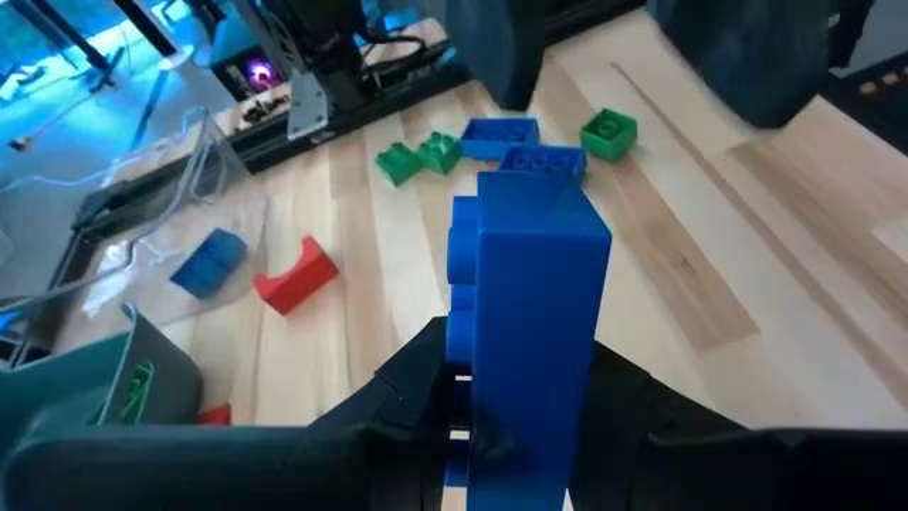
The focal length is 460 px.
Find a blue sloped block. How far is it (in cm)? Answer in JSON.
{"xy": [528, 158], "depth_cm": 37.5}
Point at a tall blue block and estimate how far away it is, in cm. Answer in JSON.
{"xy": [544, 236], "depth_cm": 6.0}
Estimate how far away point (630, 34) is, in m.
0.465
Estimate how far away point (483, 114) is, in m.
0.465
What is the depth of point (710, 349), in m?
0.259
